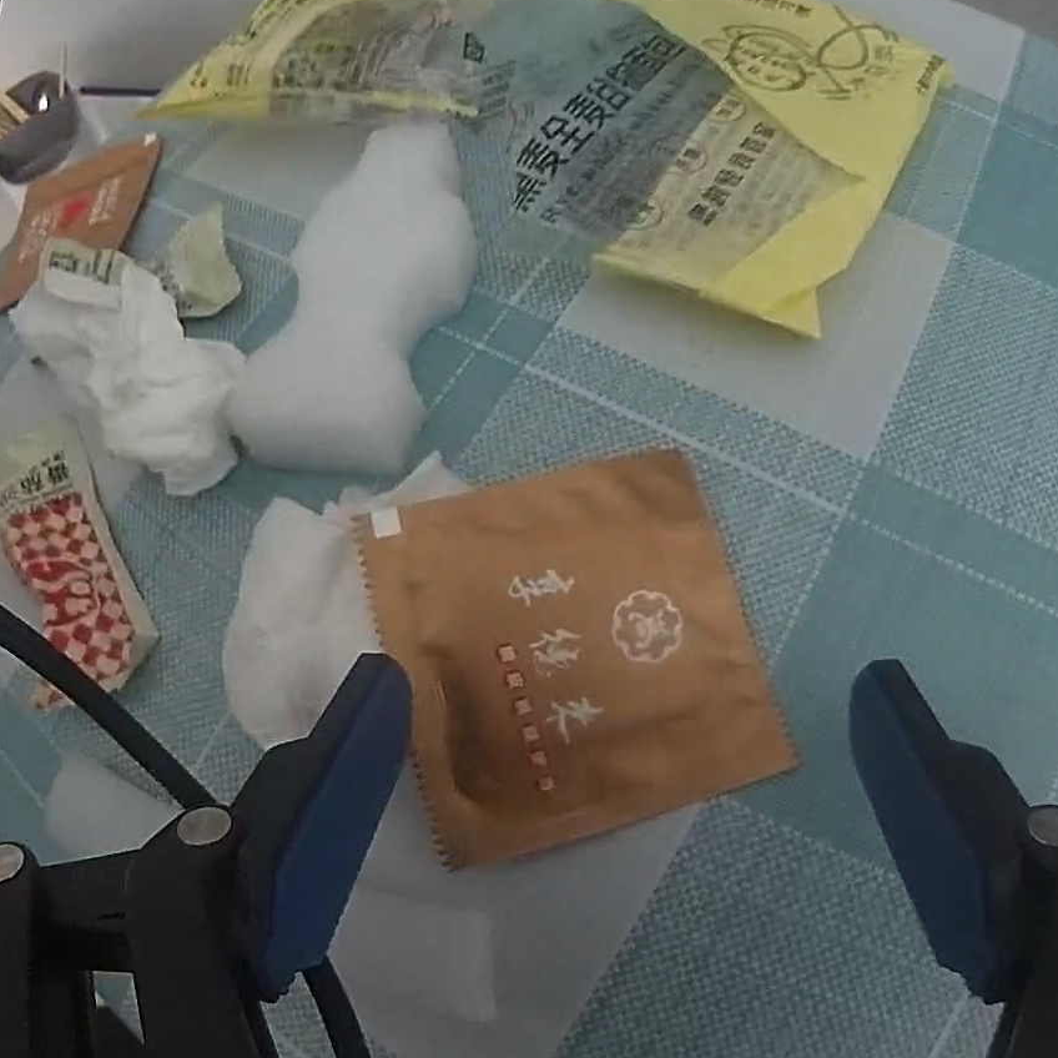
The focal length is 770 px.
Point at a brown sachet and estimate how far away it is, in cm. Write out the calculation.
Location: (564, 624)
Opposite edges: (527, 479), (622, 823)
Span in the image = sqrt((622 - 527)**2 + (823 - 479)**2) = 357 px
Real span ~ 6.2 cm
Depth = focal length * real span / span in the image = 770 * 6.2 / 357 = 13.4 cm
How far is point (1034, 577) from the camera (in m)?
0.14
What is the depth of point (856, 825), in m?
0.12
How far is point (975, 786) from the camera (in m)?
0.08
